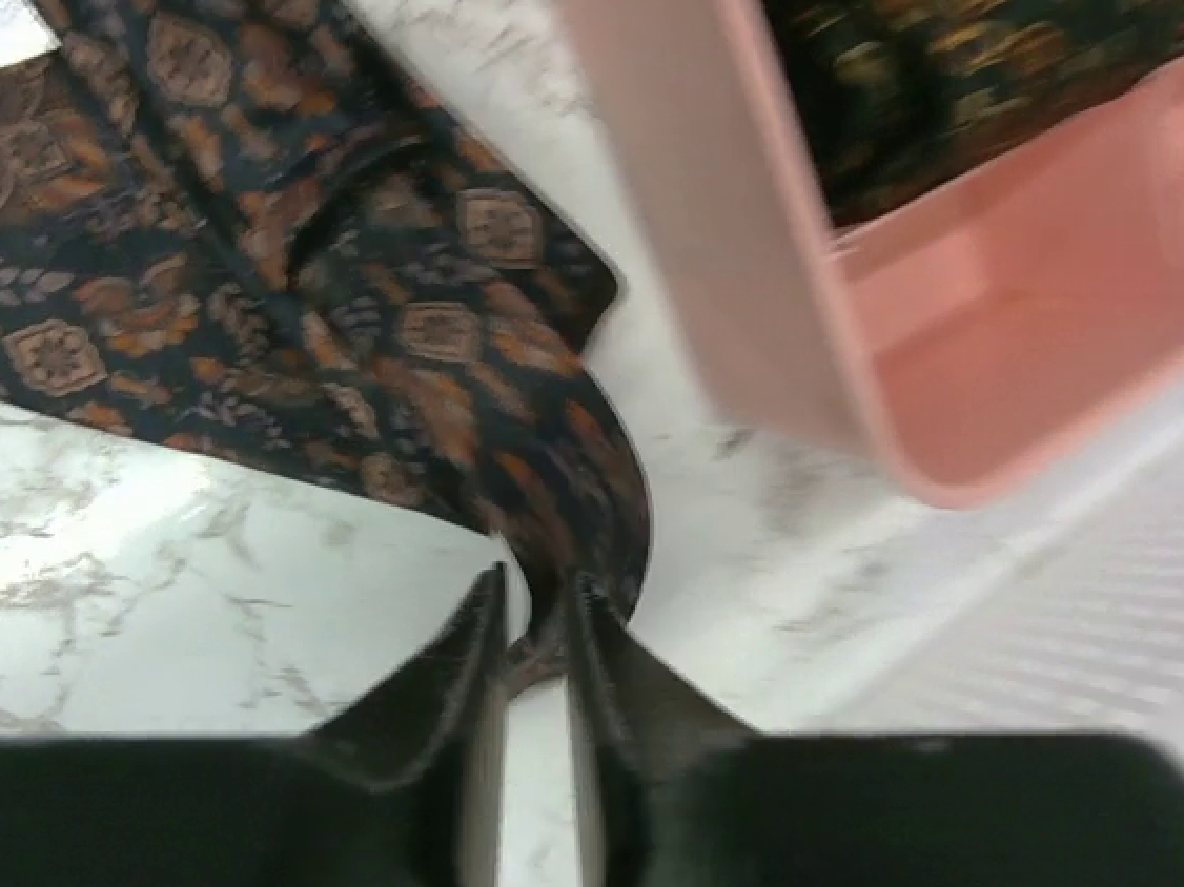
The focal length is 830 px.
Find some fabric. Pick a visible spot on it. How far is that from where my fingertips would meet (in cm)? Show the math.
Where the fingertips would meet: at (536, 596), depth ~ 14.9 cm
Fabric: at (202, 232), depth ~ 18.6 cm
Forward = object depth - fingertip depth = 18.6 - 14.9 = 3.7 cm
Right of the fingertips ~ -7.7 cm
Down from the fingertips ~ -7.8 cm
Distance = sqrt(forward**2 + right**2 + down**2) = sqrt(3.7**2 + (-7.7)**2 + (-7.8)**2) = 11.6 cm
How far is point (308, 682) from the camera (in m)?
0.221
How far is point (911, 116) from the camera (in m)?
0.159
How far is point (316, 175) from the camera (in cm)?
18.2
